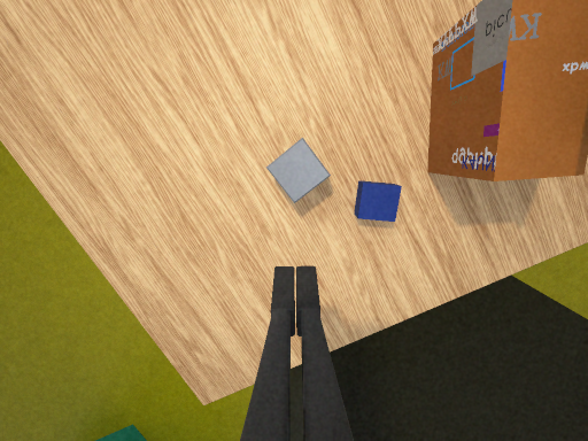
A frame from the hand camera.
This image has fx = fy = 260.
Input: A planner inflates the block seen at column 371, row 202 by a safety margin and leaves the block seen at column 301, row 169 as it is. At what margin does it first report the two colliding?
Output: 1.5 inches
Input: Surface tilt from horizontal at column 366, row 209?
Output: 0 degrees
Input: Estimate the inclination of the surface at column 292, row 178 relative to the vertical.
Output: 90 degrees
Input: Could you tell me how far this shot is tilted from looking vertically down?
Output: 14 degrees
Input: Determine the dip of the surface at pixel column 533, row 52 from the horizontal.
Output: 0 degrees
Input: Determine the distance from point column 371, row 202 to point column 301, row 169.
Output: 3.4 inches
